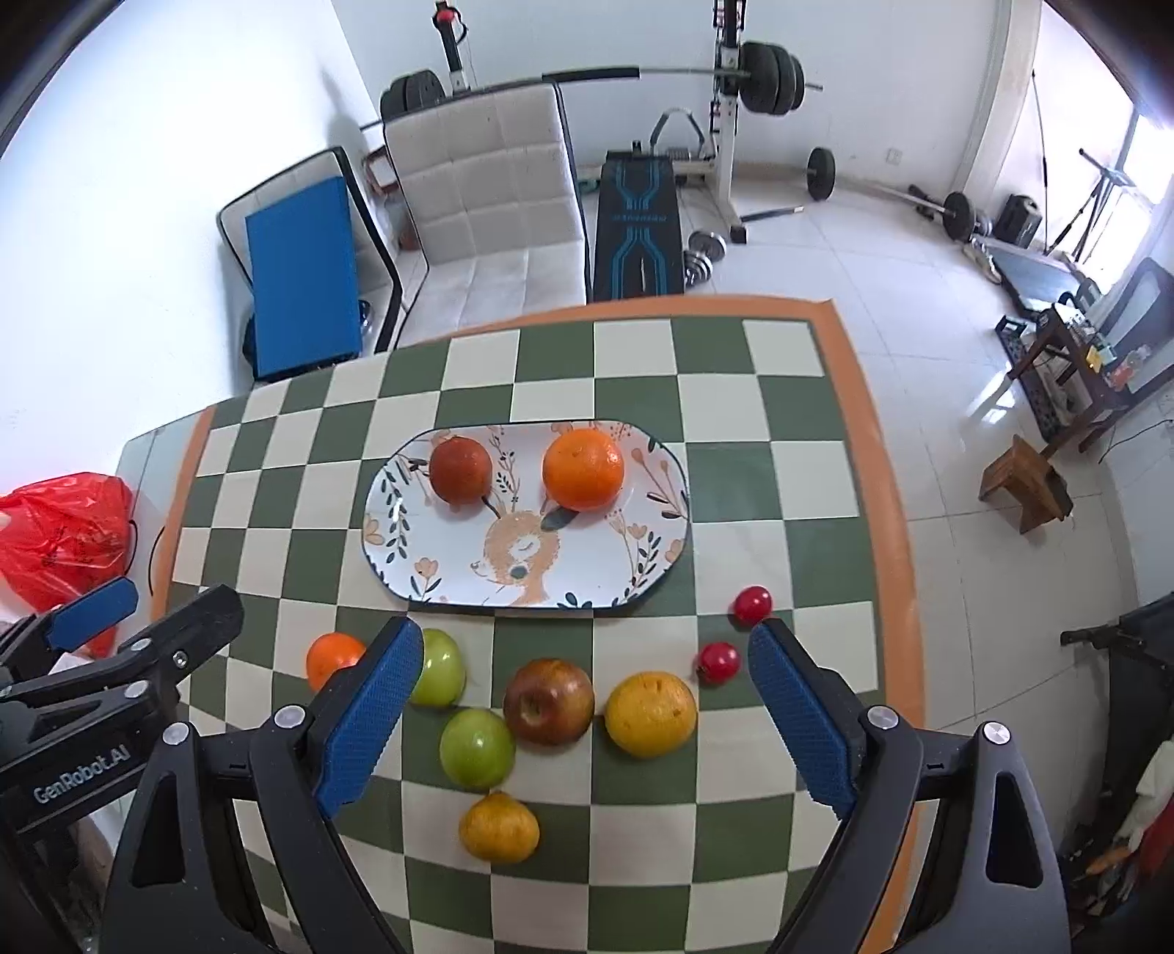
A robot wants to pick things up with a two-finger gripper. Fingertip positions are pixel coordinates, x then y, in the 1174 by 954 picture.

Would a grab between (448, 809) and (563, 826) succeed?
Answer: Yes

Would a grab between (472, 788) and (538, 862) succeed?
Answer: Yes

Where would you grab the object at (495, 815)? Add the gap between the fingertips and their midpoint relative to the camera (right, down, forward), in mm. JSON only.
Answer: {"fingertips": [[464, 795], [543, 859]], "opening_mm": 77, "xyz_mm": [-59, 245, 266]}

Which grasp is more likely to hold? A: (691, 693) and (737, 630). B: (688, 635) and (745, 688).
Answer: B

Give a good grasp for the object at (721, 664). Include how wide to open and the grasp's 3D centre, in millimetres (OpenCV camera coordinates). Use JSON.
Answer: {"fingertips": [[712, 631], [719, 695]], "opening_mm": 50, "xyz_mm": [100, 125, 316]}

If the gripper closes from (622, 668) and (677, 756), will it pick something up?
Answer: Yes

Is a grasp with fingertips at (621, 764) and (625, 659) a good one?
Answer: Yes

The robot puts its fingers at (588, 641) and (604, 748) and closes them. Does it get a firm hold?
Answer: No

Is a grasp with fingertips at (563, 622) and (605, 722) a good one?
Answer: No

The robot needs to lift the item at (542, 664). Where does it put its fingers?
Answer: [[533, 647], [571, 755]]

